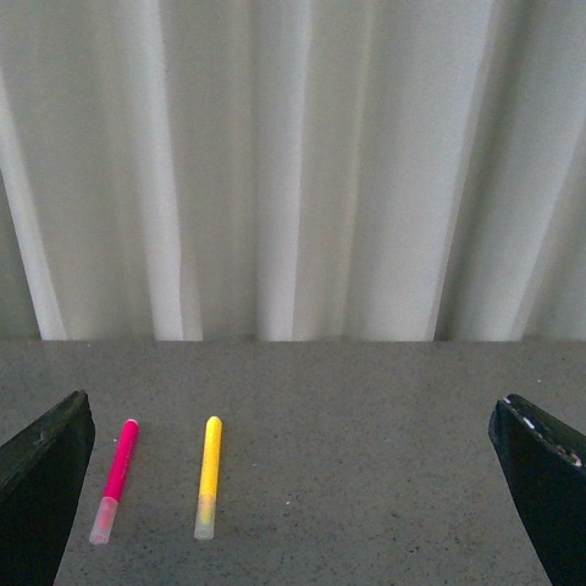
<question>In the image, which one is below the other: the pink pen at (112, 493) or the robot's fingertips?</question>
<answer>In the image, the pink pen at (112, 493) is below the robot's fingertips.</answer>
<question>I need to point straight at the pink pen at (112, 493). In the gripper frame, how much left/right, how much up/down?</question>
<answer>Shift 12.4cm to the left and 29.0cm down.</answer>
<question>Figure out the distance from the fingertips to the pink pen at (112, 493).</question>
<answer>About 37.5cm straight-line.</answer>
